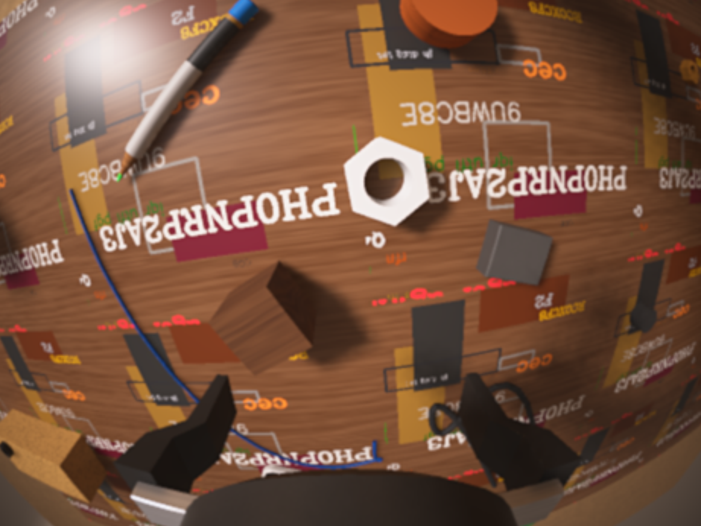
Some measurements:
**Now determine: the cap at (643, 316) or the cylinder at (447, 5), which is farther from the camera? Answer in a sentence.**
Between the cap at (643, 316) and the cylinder at (447, 5), the more distant from the lens is the cap.

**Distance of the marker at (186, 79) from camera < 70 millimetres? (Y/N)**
N

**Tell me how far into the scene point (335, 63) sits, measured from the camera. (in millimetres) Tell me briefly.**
The depth of point (335, 63) is 154 millimetres.

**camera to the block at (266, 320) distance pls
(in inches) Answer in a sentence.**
The z-distance from the camera to the block at (266, 320) is 6.2 inches.

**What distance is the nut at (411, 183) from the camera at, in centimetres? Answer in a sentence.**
The distance from the camera to the nut at (411, 183) is 16.1 centimetres.

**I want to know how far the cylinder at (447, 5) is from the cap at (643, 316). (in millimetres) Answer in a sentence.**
In the real scene, the cylinder at (447, 5) and the cap at (643, 316) are separated by 278 millimetres, point to point.

